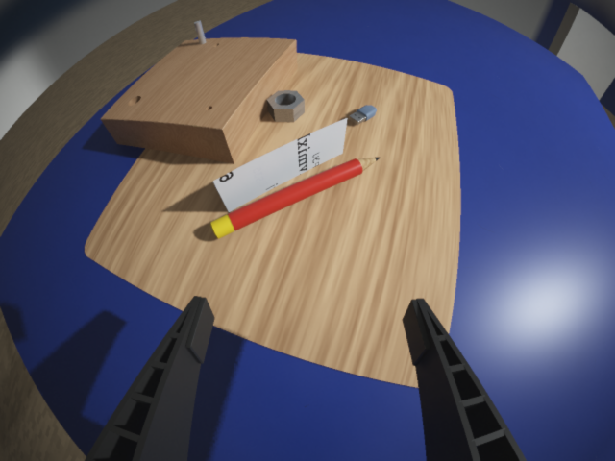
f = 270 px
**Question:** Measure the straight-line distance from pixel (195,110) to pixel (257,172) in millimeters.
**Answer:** 86 millimeters

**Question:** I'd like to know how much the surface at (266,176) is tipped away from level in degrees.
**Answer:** 90 degrees

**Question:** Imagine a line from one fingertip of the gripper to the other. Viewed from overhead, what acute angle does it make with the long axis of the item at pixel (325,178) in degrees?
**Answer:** 29 degrees

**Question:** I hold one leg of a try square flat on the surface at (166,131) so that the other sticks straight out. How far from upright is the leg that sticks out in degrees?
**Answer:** 90 degrees

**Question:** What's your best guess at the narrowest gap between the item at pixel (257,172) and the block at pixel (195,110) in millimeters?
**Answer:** 7 millimeters

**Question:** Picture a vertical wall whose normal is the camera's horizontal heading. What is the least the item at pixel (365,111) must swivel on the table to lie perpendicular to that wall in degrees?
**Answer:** 49 degrees

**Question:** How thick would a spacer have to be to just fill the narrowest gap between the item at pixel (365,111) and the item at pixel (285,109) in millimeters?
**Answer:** 45 millimeters

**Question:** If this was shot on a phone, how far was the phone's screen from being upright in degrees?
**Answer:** 64 degrees

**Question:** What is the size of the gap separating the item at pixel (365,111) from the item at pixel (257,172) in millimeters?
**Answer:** 32 millimeters

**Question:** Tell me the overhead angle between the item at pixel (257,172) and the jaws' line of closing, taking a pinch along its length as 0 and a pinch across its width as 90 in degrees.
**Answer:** 34 degrees

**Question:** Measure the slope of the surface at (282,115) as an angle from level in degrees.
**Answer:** 90 degrees

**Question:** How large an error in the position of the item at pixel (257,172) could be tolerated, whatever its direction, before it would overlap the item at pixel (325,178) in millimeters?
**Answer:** 7 millimeters

